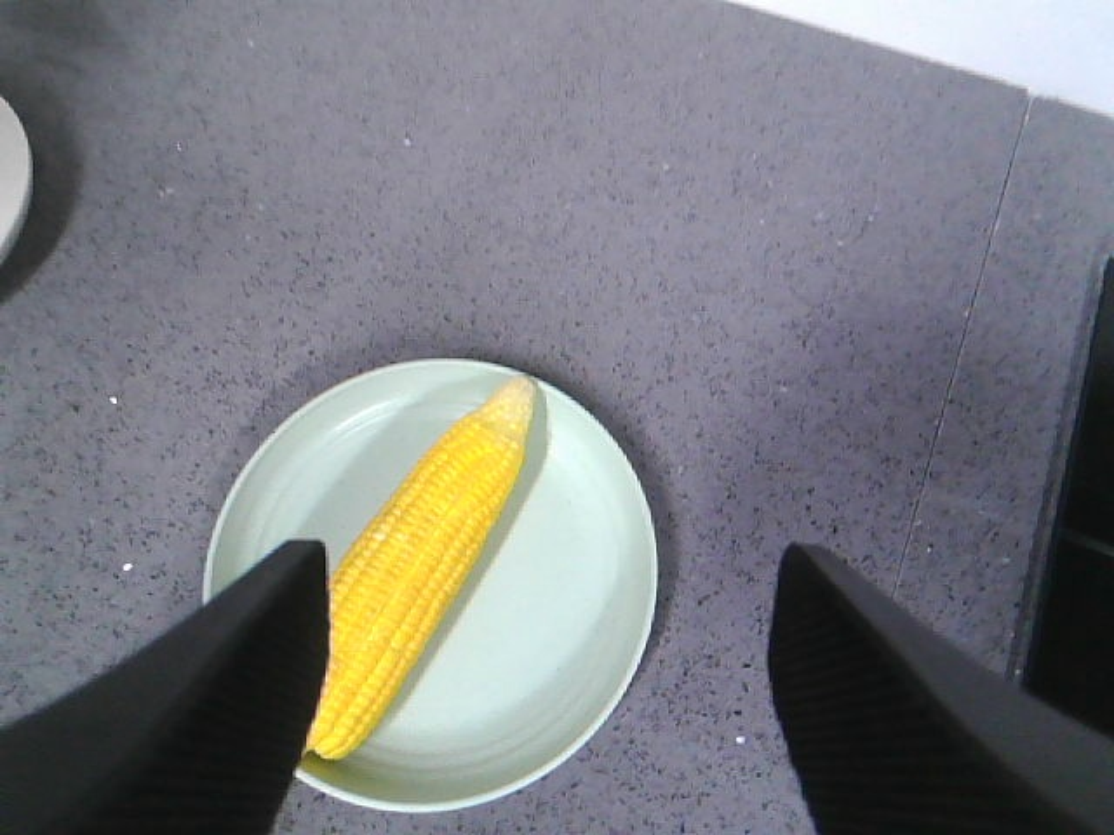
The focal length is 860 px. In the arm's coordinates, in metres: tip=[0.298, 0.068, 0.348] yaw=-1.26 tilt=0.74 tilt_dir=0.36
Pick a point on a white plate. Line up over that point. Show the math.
White plate: at (528, 665)
Going straight down, the gripper lands at: (567, 688)
Gap right in the image ≈ -0.016 m
Gap up in the image ≈ 0.008 m
Image right, in the arm's axes = (cos(yaw), sin(yaw)) = (cos(-1.26), sin(-1.26)) = (0.306, -0.952)
Image up, in the arm's axes = (-sin(yaw), cos(yaw)) = (0.952, 0.306)
Move = gap right × image right + gap up × image up = -0.016 × (0.306, -0.952) + 0.008 × (0.952, 0.306) = (0.003, 0.018) m
Target = tip + move = (0.298, 0.068) + (0.003, 0.018) = (0.301, 0.086) m
Length of the move = √(0.003² + 0.018²) = 0.018 m
Already lined up (within 0.02 m)? 0.018 < 0.02, so yes
